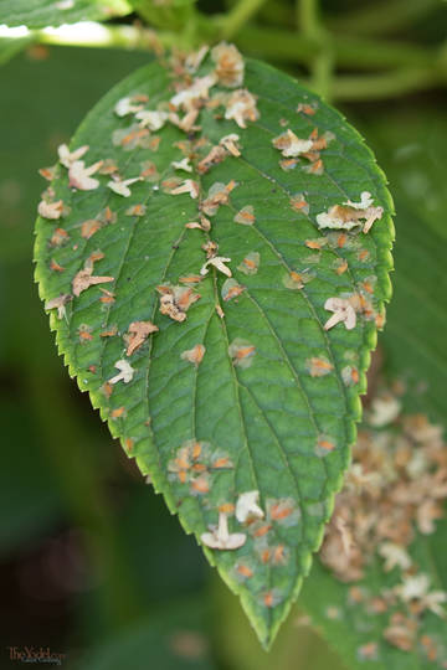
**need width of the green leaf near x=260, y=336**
About 6.9 centimetres.

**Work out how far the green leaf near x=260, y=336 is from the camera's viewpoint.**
About 25.6 centimetres.

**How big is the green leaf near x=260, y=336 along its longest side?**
About 12.0 centimetres.

